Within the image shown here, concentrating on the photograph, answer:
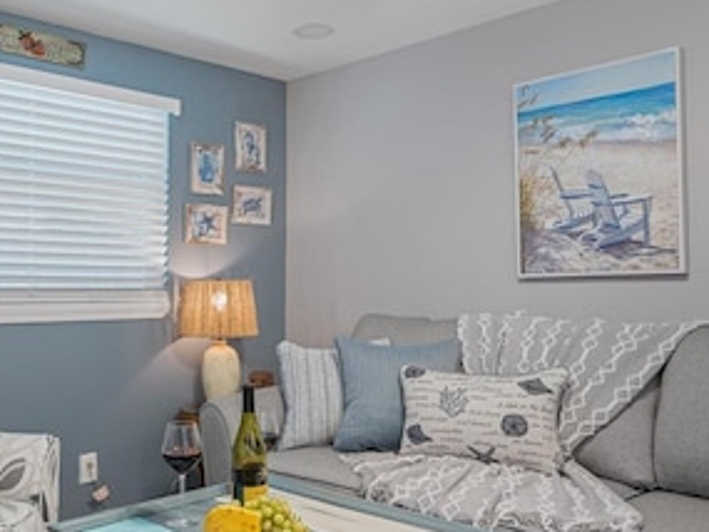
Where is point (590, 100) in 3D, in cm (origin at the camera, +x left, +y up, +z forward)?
(-90, 63, 297)

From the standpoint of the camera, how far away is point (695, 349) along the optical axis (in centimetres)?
246

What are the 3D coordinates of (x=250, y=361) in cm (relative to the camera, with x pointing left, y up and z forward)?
(56, -51, 379)

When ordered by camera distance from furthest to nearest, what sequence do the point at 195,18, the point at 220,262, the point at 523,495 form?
the point at 220,262 → the point at 195,18 → the point at 523,495

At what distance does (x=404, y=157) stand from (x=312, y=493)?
2075 millimetres

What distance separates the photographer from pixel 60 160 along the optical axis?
10.1ft

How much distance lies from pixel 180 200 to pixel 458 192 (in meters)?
1.32

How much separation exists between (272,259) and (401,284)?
0.78 m

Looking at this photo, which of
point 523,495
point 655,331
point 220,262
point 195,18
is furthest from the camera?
point 220,262

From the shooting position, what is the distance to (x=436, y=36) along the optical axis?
11.3 ft

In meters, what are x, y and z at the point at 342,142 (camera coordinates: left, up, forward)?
(0.08, 0.63, 3.82)

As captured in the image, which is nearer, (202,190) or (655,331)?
(655,331)

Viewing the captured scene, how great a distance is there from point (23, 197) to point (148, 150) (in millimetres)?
648

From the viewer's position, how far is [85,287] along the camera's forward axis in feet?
10.3

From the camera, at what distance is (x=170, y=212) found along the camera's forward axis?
3.45 m

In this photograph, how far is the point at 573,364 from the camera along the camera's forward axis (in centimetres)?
264

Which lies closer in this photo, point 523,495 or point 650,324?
point 523,495

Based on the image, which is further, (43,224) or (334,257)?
(334,257)

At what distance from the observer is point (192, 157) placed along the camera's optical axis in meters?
3.54

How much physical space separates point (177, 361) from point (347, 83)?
166 centimetres

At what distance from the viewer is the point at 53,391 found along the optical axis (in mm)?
2984

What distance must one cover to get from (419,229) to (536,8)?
1056mm

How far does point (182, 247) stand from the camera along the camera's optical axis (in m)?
3.50
